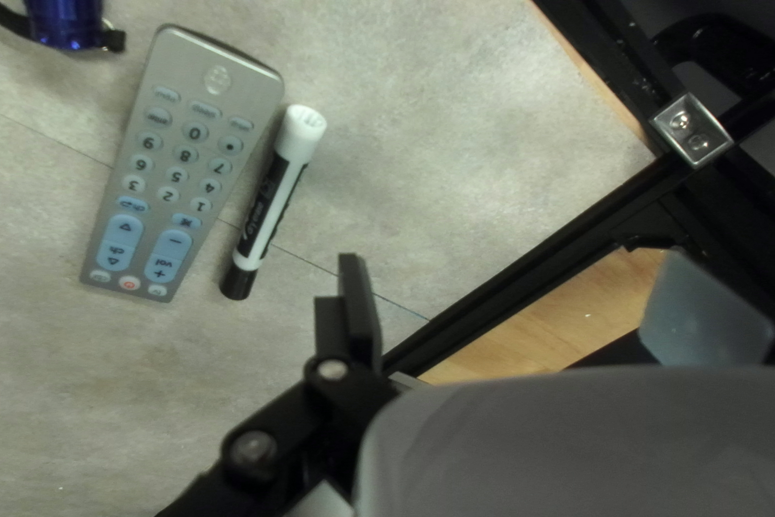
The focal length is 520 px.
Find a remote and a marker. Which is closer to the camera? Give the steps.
Remote: pixel (182, 163), depth ≈ 21.3 cm
Marker: pixel (268, 205), depth ≈ 24.5 cm
Depths: 21.3 < 24.5
Answer: remote
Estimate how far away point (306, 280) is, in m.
0.31
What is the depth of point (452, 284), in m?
0.33
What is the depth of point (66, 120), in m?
0.22
